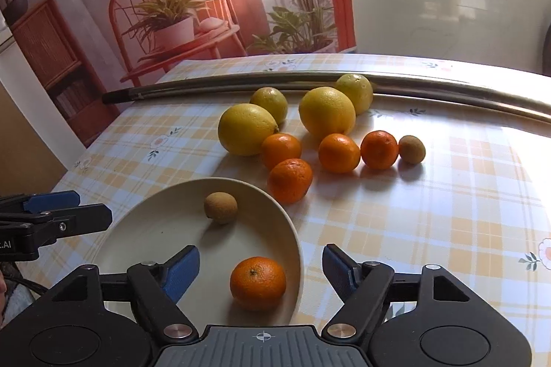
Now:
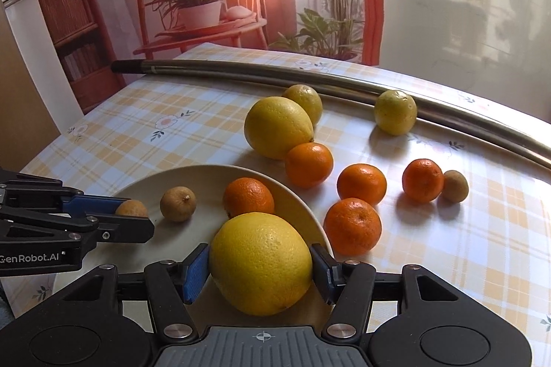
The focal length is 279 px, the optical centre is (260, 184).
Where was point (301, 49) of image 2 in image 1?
[278, 46]
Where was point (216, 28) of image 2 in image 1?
[193, 43]
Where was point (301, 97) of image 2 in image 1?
[265, 98]
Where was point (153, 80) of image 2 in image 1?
[141, 106]
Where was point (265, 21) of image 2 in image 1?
[237, 27]
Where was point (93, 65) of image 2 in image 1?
[85, 100]
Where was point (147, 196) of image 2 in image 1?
[153, 208]
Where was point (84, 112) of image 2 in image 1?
[86, 146]
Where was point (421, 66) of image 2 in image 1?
[398, 38]
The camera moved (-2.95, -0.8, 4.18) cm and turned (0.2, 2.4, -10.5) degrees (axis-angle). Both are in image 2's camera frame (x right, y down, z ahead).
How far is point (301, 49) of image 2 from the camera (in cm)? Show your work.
In image 1: (278, 46)
Lens distortion: too large to triangulate
Estimated depth ~ 95.0 cm
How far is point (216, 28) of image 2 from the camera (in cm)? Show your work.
In image 1: (193, 43)
Lens distortion: too large to triangulate
Estimated depth ~ 81.6 cm
